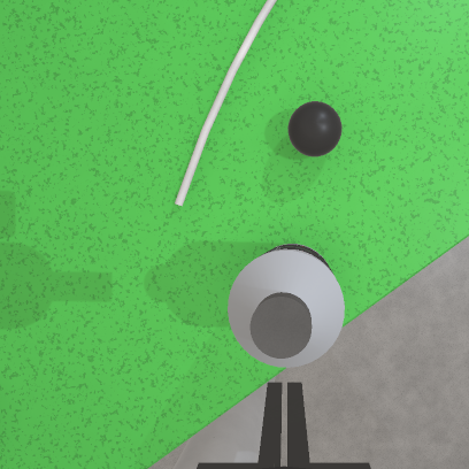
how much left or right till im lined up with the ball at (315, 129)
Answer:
22 mm right
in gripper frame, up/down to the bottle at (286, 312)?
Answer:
10 mm up
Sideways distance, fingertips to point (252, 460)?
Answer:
39 mm left
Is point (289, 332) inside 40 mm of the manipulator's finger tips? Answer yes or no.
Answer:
no
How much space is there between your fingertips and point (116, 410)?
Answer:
about 287 mm
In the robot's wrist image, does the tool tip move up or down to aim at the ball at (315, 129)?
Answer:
up
